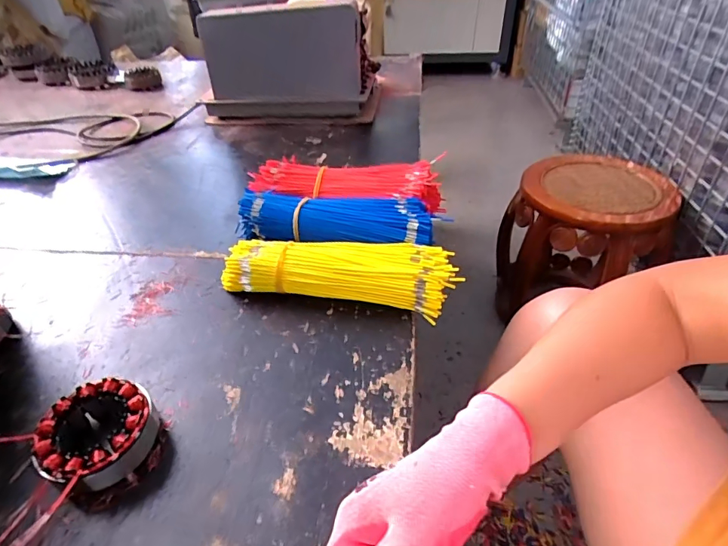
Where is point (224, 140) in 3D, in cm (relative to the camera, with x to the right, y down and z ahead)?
(-27.4, -25.8, 87.1)

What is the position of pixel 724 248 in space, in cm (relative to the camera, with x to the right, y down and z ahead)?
(68.0, -4.6, 87.7)

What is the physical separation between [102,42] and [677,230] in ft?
7.721

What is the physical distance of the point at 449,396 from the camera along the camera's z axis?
3.554ft

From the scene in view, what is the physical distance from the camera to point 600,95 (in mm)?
1407

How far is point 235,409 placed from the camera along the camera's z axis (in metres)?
0.400

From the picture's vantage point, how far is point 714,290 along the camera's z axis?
0.306 metres

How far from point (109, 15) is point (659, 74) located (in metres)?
2.229

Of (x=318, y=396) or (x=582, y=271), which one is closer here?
(x=318, y=396)

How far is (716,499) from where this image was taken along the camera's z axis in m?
0.372

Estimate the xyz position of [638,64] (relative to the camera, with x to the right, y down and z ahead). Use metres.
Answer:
(0.681, -0.519, 1.147)

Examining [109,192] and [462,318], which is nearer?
[109,192]

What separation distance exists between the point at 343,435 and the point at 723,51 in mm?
1017

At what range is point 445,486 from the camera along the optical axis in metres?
0.240

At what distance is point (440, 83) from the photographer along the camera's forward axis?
96.87 inches

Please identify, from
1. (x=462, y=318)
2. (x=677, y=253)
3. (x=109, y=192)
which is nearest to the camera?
(x=109, y=192)

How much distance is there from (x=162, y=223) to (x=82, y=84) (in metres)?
0.779

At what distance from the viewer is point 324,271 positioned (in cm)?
47.6

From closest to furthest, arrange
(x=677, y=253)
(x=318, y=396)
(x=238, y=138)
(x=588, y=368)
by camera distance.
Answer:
(x=588, y=368) < (x=318, y=396) < (x=238, y=138) < (x=677, y=253)

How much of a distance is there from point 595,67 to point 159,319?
5.009 feet

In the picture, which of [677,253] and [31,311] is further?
[677,253]

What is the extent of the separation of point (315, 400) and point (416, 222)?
0.237 m

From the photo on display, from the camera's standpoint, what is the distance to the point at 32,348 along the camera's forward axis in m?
0.468
